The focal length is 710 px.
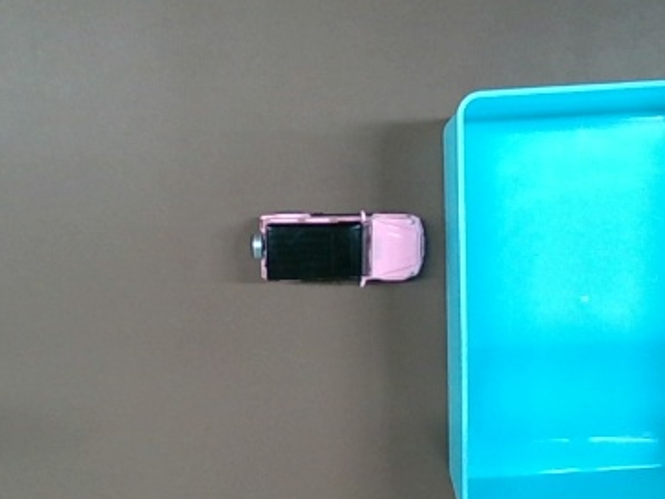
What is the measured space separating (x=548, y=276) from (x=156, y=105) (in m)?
0.342

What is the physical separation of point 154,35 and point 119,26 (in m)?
0.027

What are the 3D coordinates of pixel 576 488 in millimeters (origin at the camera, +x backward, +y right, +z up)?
(-569, 200, -196)

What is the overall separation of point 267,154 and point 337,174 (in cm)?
5.7

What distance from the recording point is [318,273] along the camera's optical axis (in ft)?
1.759

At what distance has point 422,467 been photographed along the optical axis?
0.593 m

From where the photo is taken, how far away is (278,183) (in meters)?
0.572

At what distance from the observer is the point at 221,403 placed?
58.4 centimetres

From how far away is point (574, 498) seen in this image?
557 mm

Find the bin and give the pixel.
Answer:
(452, 320)

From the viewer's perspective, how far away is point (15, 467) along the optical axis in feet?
1.911

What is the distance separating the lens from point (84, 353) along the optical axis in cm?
57.6

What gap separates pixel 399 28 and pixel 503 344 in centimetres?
26.4

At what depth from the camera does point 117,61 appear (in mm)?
559

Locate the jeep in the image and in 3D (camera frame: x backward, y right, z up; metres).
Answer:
(342, 249), at (-0.535, 0.007, -0.001)

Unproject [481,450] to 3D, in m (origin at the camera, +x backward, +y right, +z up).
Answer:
(-0.591, 0.126, -0.171)
